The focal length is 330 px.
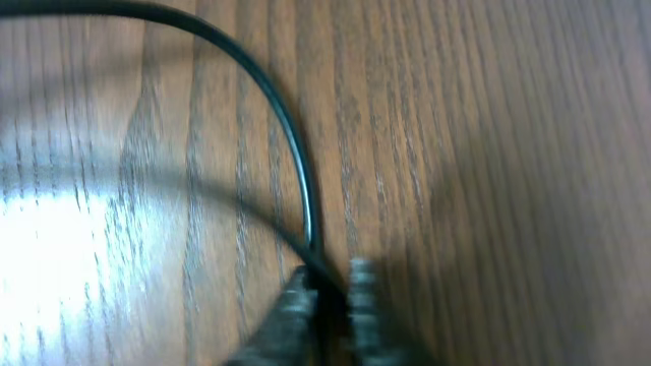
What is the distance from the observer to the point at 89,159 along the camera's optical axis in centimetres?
9.5

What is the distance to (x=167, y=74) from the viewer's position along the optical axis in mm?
102

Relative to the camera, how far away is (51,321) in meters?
0.088

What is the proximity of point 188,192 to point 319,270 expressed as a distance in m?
0.046

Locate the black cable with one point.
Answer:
(296,153)

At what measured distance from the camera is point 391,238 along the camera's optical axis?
0.345 feet

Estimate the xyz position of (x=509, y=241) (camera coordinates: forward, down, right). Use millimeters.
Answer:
(111, 20, 63)

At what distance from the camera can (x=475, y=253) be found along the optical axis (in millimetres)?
109

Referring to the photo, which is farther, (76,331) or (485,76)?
(485,76)

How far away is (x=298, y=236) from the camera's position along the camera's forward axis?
0.101 meters

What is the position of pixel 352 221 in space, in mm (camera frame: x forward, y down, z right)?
(104, 12, 9)

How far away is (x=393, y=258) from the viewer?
0.342ft

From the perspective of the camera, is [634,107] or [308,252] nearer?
[308,252]

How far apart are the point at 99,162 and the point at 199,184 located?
0.029 meters

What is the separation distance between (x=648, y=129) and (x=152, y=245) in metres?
0.182

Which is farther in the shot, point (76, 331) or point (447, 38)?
point (447, 38)

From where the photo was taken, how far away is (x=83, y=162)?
0.095m

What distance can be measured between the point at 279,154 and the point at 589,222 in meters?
0.112
